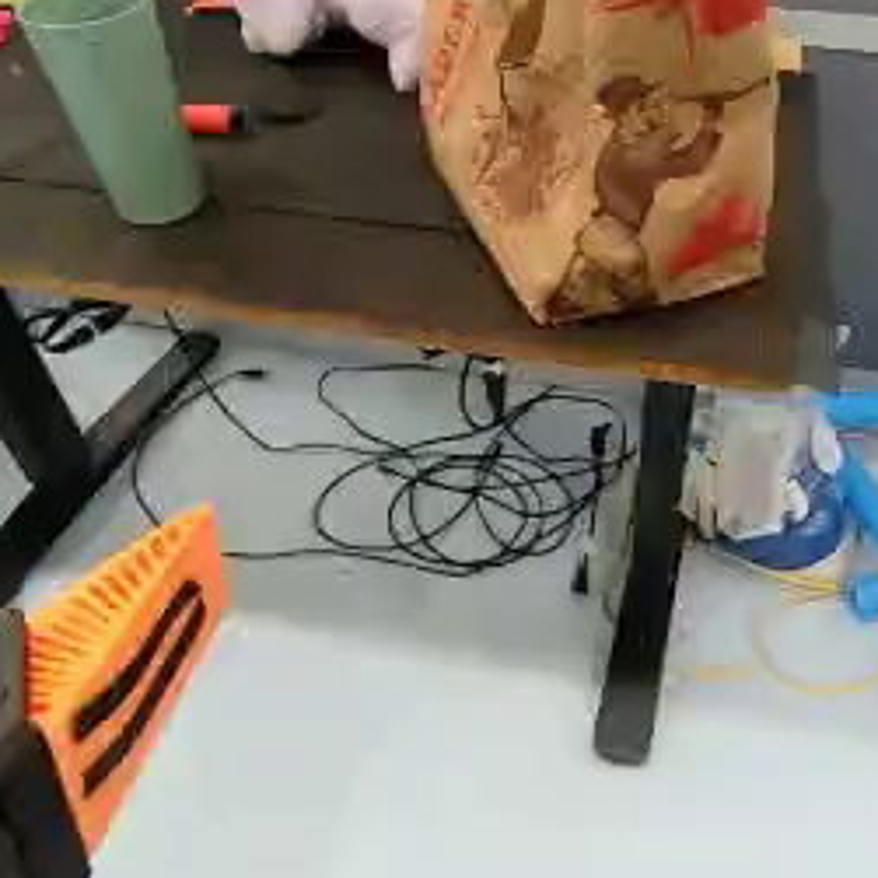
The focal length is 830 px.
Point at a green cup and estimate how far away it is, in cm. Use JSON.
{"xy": [96, 33], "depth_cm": 56.1}
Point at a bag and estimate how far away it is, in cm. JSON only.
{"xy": [592, 29], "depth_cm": 43.8}
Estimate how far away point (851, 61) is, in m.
1.020
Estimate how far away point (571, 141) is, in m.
0.558
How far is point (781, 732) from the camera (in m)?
1.000
